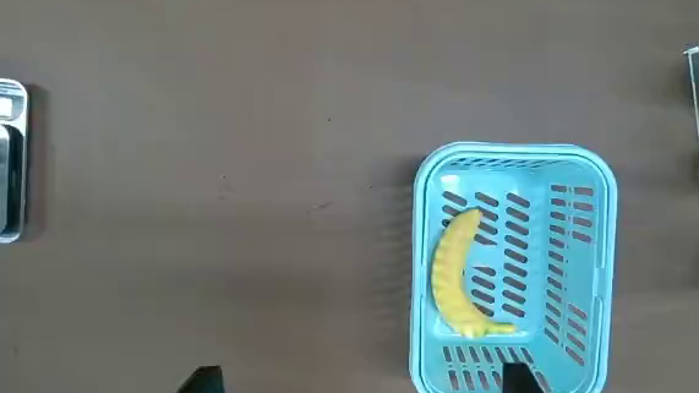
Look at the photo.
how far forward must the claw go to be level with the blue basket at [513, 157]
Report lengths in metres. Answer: 0.321
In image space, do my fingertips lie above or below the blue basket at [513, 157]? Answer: below
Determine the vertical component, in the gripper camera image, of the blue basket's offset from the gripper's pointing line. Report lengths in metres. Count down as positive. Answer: -0.062
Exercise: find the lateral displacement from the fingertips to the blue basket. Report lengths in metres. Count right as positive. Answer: 0.126
